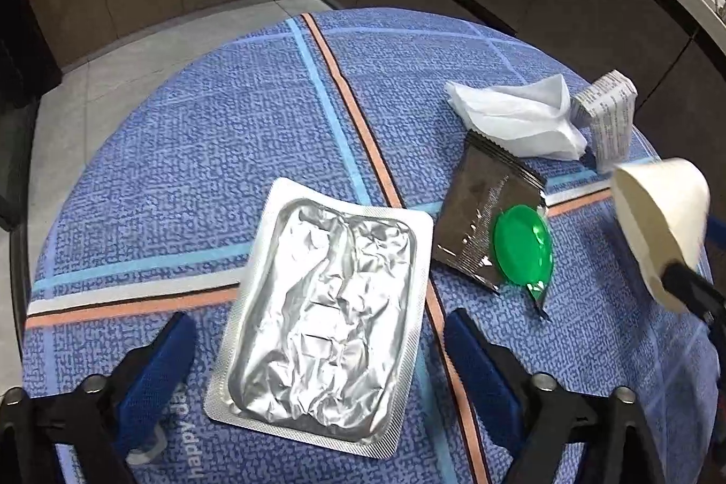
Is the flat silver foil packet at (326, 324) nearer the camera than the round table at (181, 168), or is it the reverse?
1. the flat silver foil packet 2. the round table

1. the flat silver foil packet

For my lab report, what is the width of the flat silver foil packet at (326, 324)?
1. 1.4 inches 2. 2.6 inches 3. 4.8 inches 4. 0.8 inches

2. 2.6 inches

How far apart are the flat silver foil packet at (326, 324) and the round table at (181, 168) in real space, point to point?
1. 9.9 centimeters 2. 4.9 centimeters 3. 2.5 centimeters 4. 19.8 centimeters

1. 9.9 centimeters

